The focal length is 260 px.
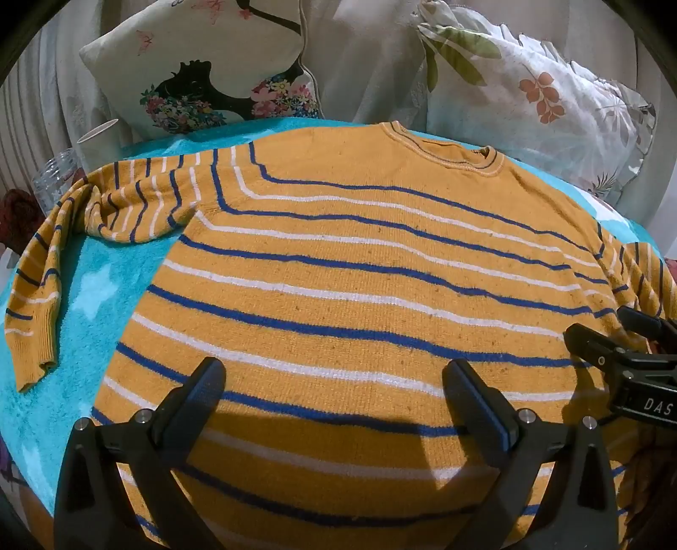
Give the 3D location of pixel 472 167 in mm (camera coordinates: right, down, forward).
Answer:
(148, -124, 233)

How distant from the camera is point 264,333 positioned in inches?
4.58

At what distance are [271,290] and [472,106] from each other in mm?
347

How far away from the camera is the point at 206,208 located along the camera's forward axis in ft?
0.533

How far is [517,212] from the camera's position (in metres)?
0.190

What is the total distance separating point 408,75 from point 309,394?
15.82 inches

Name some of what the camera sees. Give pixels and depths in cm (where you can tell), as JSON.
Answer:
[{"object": "mustard-yellow knit sweater", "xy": [360, 271], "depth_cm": 13.8}, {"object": "clear jar", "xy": [55, 178]}, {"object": "turquoise towel", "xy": [97, 292]}, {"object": "paper cup", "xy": [97, 140]}]

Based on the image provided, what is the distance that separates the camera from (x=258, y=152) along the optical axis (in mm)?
242

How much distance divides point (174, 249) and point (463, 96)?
37.0cm

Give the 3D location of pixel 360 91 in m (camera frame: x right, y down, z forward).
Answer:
(0.038, -0.289, 0.316)

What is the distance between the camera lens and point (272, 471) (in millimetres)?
73

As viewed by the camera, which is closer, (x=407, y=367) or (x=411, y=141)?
(x=407, y=367)

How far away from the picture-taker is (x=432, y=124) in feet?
1.022

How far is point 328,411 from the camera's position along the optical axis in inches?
3.56

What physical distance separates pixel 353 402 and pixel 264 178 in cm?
17.5

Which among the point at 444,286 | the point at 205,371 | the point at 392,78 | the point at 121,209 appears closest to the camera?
the point at 205,371

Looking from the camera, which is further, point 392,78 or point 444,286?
point 392,78

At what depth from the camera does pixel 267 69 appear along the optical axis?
0.763ft
